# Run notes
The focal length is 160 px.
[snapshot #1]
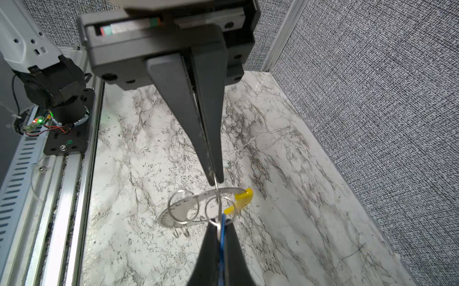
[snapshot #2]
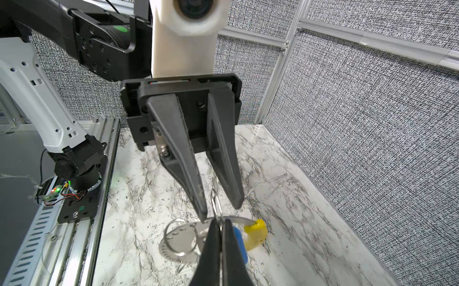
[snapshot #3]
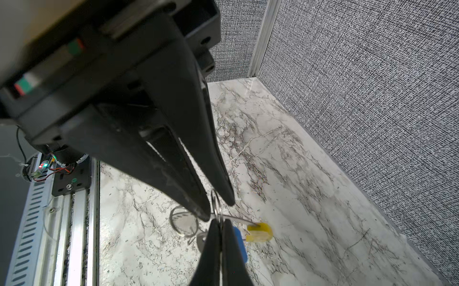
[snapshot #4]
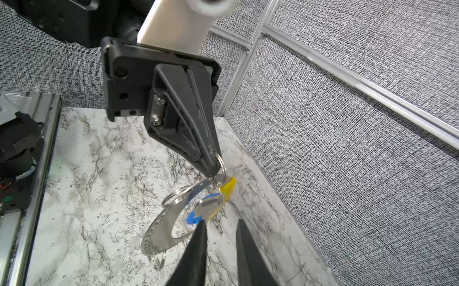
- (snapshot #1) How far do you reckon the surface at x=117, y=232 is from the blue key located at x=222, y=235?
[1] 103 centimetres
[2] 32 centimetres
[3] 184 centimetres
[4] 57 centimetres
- [2]
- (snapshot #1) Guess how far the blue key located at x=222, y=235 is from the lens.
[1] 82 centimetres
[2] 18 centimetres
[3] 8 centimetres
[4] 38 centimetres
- [3]
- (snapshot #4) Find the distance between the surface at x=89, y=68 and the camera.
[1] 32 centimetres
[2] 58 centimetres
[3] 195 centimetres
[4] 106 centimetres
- [2]
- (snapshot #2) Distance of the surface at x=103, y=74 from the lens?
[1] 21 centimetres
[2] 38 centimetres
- [1]
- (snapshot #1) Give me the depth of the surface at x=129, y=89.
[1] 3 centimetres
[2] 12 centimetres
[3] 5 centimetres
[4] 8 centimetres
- [2]
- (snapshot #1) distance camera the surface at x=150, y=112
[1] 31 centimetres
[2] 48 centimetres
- [2]
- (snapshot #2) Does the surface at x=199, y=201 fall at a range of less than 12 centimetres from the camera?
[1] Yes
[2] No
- [1]
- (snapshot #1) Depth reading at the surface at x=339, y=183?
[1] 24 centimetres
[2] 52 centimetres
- [2]
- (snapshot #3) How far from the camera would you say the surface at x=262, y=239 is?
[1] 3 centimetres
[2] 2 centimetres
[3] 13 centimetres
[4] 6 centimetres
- [3]
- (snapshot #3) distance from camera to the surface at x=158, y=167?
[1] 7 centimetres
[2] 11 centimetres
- [1]
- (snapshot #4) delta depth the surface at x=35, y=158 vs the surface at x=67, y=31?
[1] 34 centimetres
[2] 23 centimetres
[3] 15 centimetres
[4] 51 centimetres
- [2]
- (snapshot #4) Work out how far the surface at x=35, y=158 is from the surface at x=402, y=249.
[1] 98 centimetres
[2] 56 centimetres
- [1]
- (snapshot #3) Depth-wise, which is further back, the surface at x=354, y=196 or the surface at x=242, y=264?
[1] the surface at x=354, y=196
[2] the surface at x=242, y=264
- [1]
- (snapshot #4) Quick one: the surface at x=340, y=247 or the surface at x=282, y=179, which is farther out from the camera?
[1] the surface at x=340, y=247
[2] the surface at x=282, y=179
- [2]
